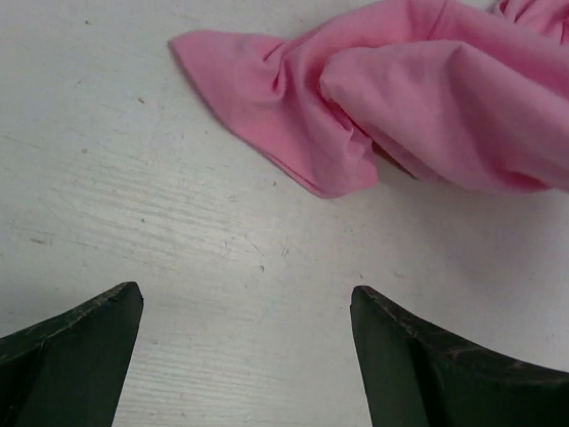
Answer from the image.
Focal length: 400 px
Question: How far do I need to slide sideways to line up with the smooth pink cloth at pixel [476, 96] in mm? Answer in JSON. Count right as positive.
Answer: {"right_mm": 131}

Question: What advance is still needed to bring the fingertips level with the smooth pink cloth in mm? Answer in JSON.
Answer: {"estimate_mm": 135}

